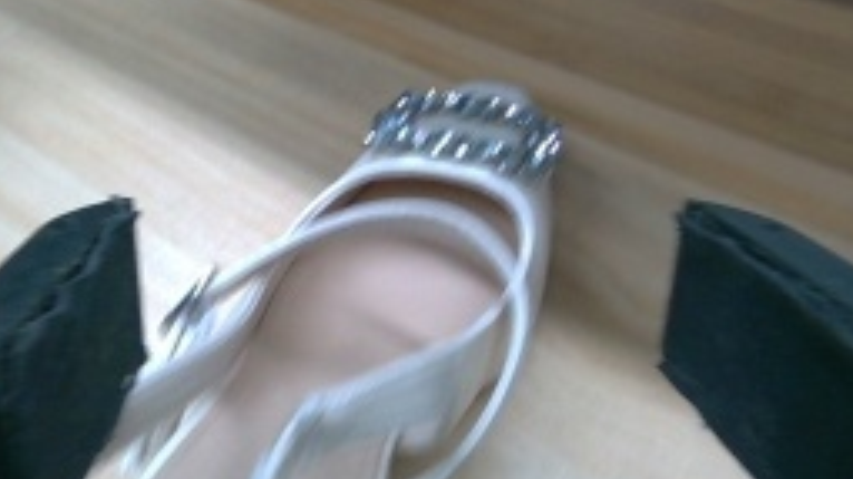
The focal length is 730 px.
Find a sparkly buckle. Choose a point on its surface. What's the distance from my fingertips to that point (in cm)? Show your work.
Where the fingertips would meet: pixel (397, 236), depth ≈ 11.2 cm
Sparkly buckle: pixel (443, 125), depth ≈ 22.1 cm
Ahead = object depth - fingertip depth = 22.1 - 11.2 = 10.9 cm
Right of the fingertips ≈ 2.2 cm
Down from the fingertips ≈ -2.7 cm
Straight-line distance = √(ahead² + right² + down²) = √(10.9² + 2.2² + (-2.7)²) = 11.4 cm
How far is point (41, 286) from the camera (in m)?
0.073
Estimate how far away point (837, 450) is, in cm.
6.8
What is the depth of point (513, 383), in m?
0.207
